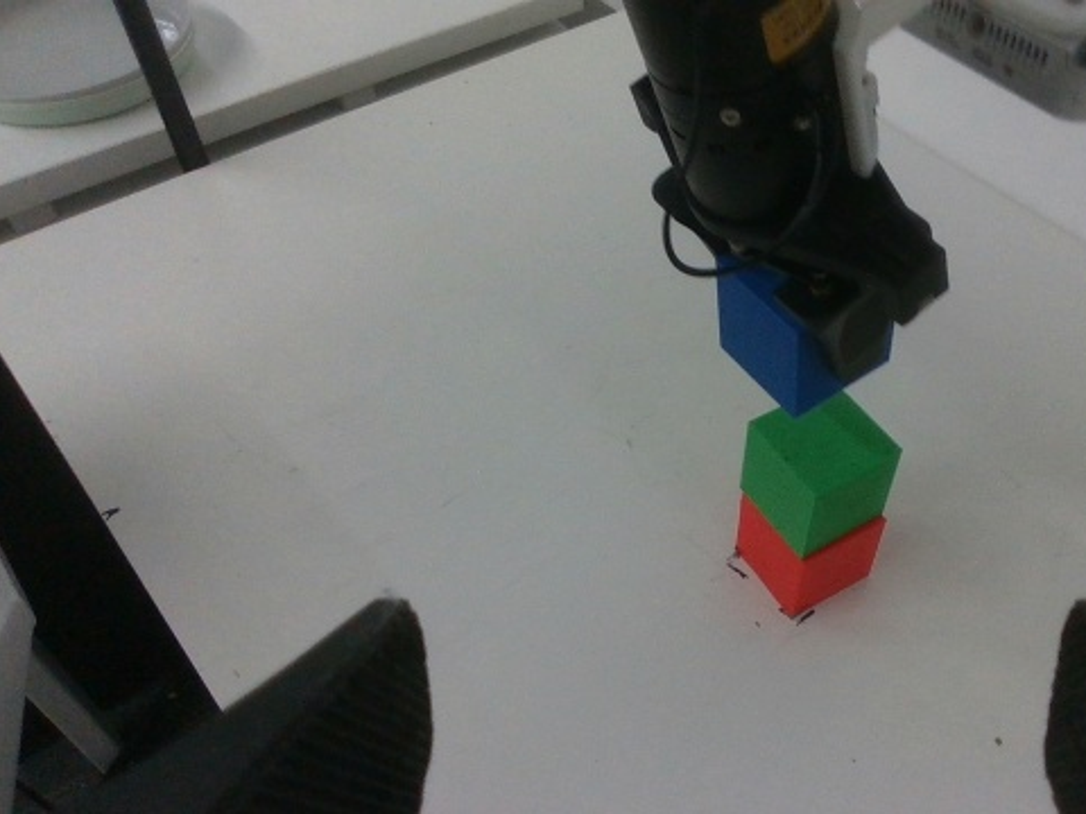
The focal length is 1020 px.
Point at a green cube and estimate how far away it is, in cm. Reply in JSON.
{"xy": [817, 471], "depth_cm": 43.9}
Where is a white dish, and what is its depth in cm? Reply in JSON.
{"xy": [48, 64], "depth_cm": 77.7}
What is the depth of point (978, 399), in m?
0.62
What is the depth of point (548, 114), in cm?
79.2
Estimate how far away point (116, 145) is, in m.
0.73
